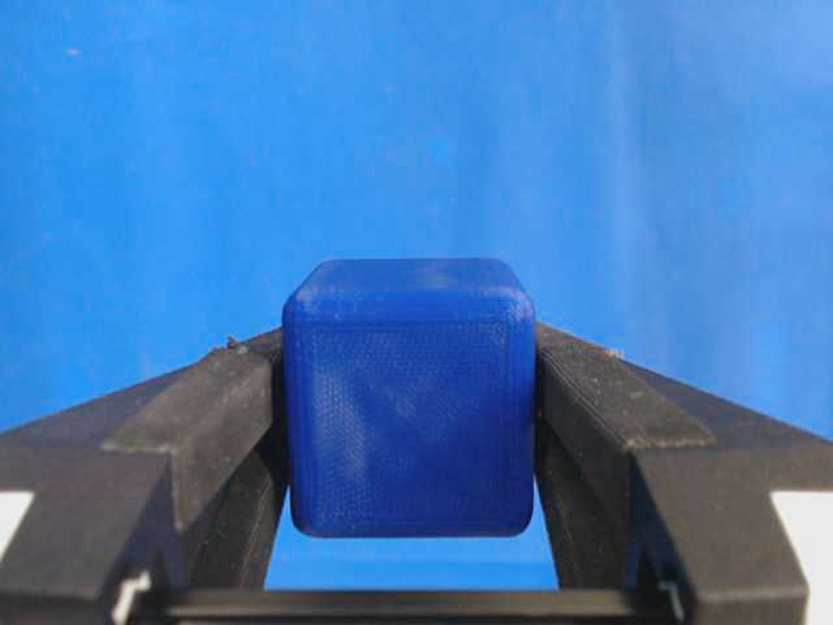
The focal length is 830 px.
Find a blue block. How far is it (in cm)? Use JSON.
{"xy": [409, 354], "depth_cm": 12.7}
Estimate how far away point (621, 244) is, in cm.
38.6
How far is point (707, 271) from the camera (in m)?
0.388
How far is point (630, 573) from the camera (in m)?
0.095
